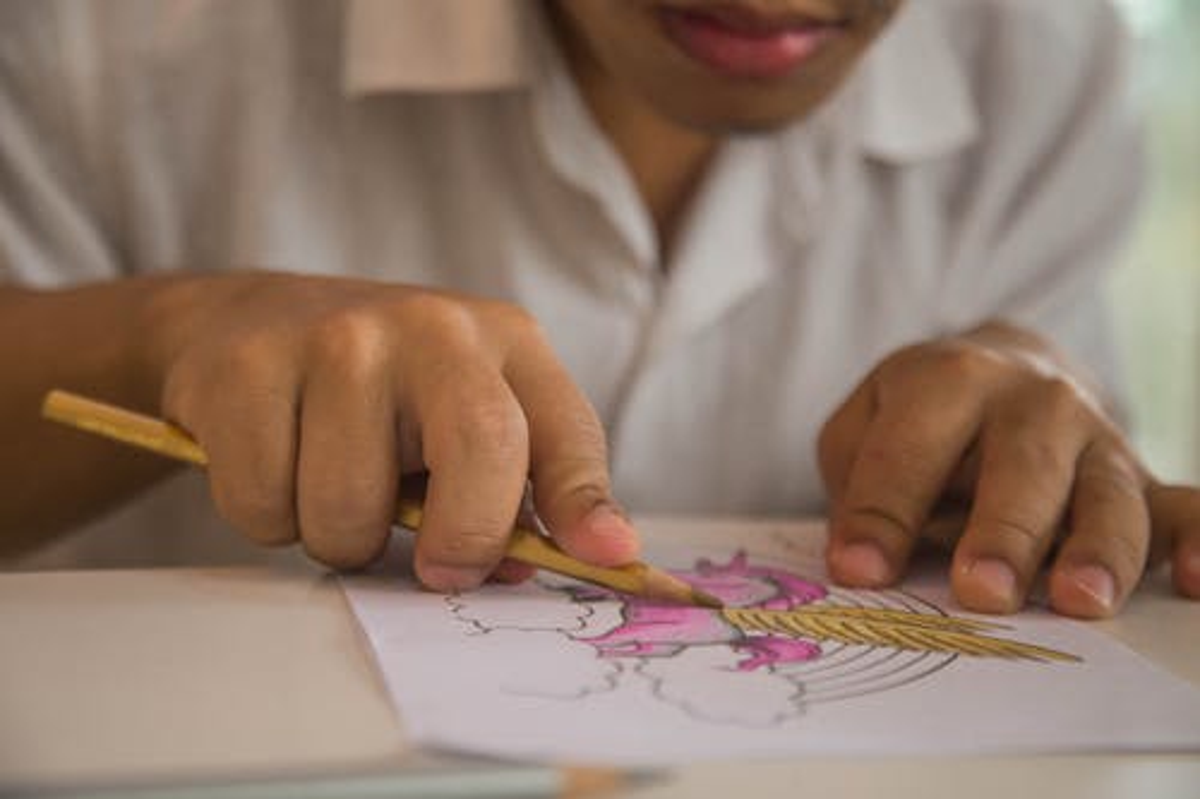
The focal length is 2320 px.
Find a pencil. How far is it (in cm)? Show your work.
Pixel: (406, 500)
Edge pixels: (46, 404), (718, 605)
Span in the image = √((718 − 46)² + (605 − 404)²) = 701 px
True span ≈ 16.0 cm
Depth = focal length × true span ÷ span in the image = 2320 × 16.0 ÷ 701 = 53.0 cm
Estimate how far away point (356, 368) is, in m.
0.508
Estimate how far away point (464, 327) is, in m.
0.518
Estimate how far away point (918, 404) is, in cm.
56.4
